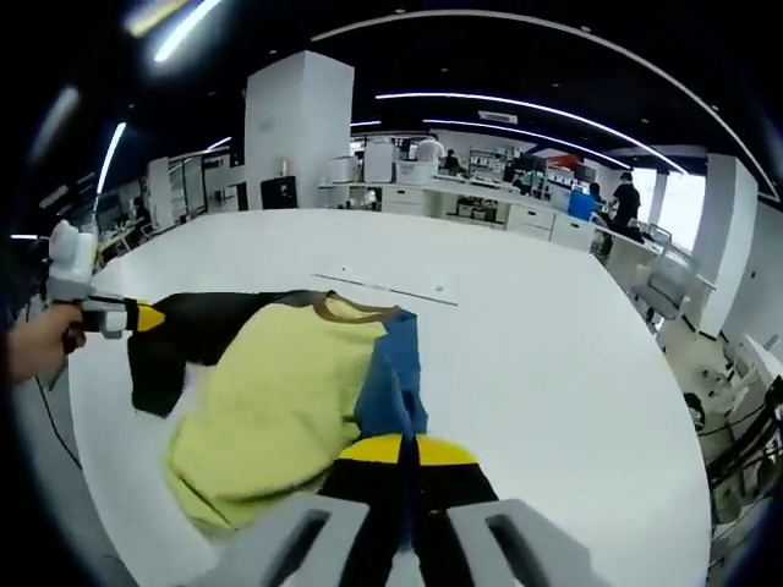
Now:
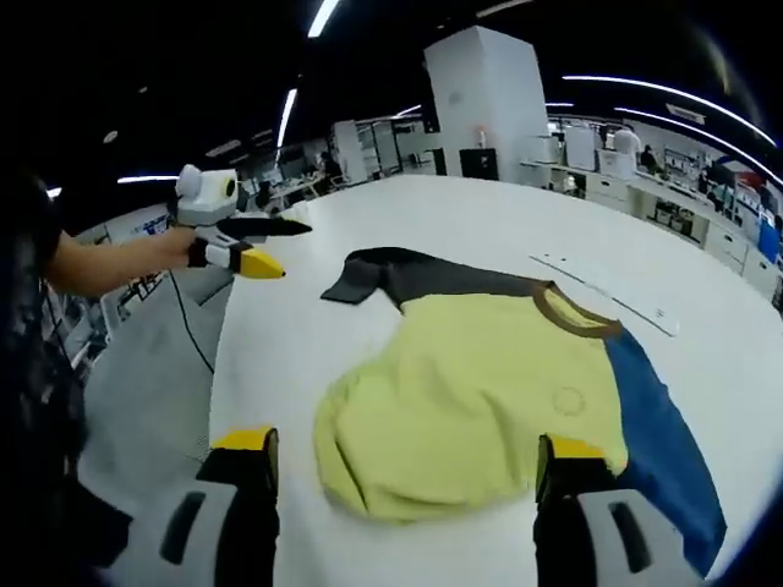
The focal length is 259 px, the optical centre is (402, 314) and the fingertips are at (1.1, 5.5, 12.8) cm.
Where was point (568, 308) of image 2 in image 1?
[346, 307]
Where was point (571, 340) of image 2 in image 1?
[350, 328]
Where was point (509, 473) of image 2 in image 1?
[320, 449]
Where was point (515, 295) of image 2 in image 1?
[297, 306]
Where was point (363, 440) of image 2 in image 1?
[200, 468]
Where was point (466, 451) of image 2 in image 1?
[278, 444]
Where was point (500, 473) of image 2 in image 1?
[312, 452]
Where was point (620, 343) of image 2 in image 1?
[397, 321]
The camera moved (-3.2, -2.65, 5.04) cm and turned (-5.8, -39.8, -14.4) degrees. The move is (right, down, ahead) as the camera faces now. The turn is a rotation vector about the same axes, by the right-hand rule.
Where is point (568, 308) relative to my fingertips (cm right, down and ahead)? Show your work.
In image 1: (346, 307)
Lens distortion: too large to triangulate
Depth ≈ 28.7 cm
Right of the camera ≈ 21.6 cm
Down from the camera ≈ -0.7 cm
From the fingertips = (right, down, depth) − fingertips = (21.6, -0.7, 28.7) − (1.1, 5.5, 12.8) = (20.5, -6.2, 15.9) cm
Would closing now pinch that exact spot? no
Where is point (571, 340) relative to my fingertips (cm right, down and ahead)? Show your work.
In image 1: (350, 328)
Lens distortion: too large to triangulate
Depth ≈ 24.6 cm
Right of the camera ≈ 19.1 cm
Down from the camera ≈ 3.0 cm
From the fingertips = (right, down, depth) − fingertips = (19.1, 3.0, 24.6) − (1.1, 5.5, 12.8) = (18.0, -2.5, 11.8) cm
Would closing now pinch that exact spot? no
